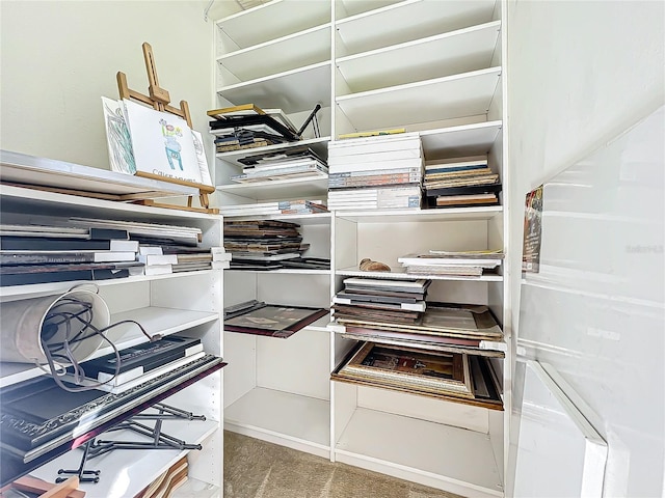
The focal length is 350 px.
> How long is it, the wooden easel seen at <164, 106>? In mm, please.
558 mm
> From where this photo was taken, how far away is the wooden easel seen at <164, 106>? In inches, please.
45.8 in
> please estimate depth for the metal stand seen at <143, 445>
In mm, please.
1053 mm
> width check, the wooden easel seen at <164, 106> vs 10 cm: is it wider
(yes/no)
yes
